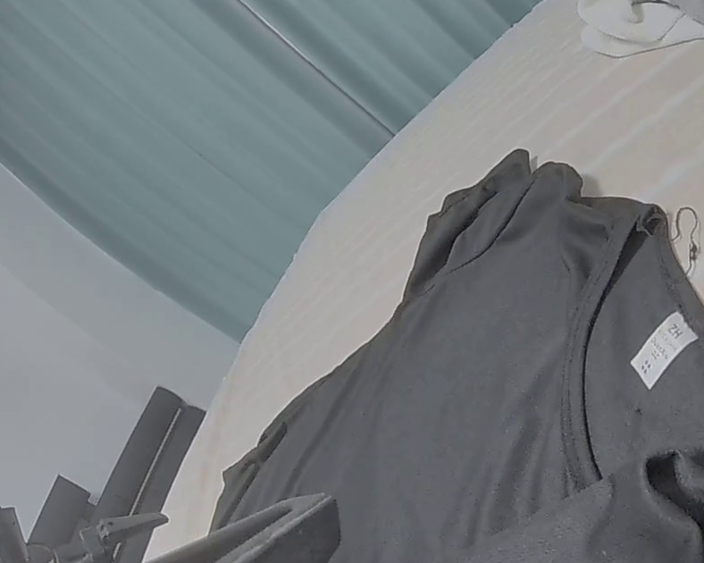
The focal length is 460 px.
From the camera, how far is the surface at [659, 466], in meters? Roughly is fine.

0.13 m

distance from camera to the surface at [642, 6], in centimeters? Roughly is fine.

33 cm

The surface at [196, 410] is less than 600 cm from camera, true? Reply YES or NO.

YES

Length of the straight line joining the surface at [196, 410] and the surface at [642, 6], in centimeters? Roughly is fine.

257 cm

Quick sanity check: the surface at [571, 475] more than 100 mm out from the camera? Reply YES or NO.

YES

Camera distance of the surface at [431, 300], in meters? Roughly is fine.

0.38 m

